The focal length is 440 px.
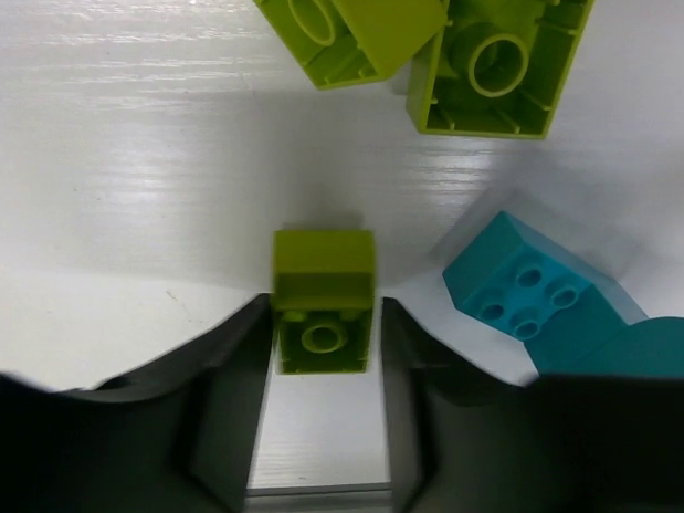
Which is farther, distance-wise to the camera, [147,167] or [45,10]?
[147,167]

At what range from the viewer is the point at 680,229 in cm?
15.1

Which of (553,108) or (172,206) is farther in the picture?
(172,206)

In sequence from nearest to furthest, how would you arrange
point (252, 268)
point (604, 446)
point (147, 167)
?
point (604, 446) < point (147, 167) < point (252, 268)

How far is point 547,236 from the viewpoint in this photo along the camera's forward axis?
0.149m

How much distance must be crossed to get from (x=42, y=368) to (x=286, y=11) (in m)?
0.167

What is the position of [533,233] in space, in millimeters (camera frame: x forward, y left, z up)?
(141, -62, 7)

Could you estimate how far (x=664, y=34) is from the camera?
0.371 feet

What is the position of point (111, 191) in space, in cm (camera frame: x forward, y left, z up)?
(13.0, 7.0, 2.0)

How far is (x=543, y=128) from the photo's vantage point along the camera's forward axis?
104 millimetres

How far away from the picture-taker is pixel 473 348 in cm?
18.1

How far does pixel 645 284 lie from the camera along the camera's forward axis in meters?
0.166

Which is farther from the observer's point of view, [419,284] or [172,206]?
[419,284]

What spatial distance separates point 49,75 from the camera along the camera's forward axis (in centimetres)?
11.0

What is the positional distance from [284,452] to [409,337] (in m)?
0.149

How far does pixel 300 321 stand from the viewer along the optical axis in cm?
13.7

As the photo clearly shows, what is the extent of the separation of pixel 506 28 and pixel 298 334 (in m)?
0.102

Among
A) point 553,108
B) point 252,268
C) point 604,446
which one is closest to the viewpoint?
point 604,446

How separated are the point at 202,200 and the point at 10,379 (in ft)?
0.336

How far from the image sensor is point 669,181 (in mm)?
139

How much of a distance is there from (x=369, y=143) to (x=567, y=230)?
0.252ft

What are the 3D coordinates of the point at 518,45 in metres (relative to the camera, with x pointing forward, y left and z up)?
(0.094, -0.038, 0.046)

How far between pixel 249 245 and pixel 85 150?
0.179ft
